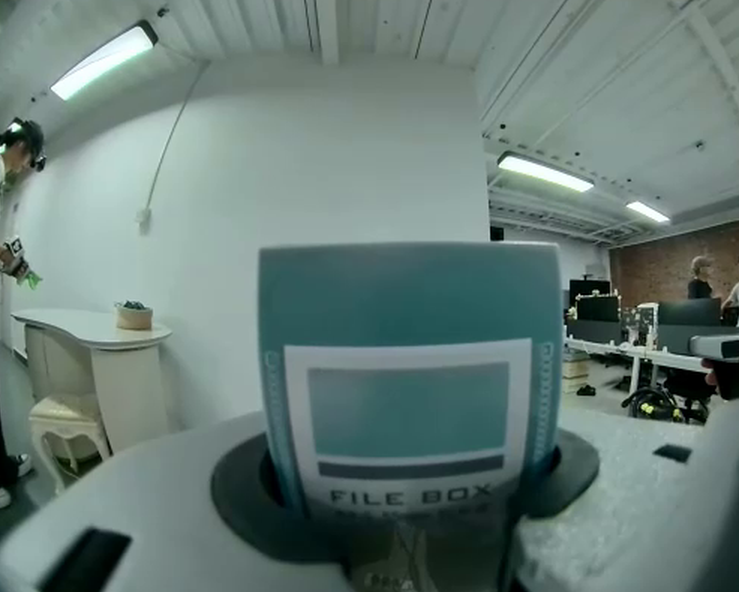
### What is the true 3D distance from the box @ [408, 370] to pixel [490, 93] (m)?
2.18 metres

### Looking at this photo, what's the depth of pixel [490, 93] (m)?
1.23 metres

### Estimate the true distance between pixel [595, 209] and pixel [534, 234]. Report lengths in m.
1.27 metres

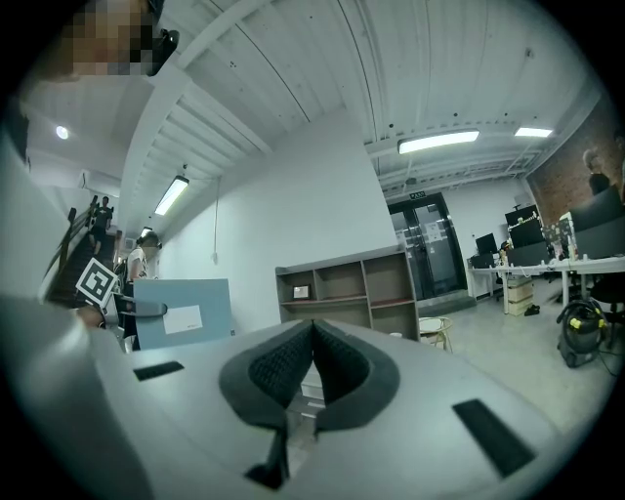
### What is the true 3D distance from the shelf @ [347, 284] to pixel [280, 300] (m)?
0.48 metres

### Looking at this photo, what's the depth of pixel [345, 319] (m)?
0.91 metres

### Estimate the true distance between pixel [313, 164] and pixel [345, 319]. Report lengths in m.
1.27 metres

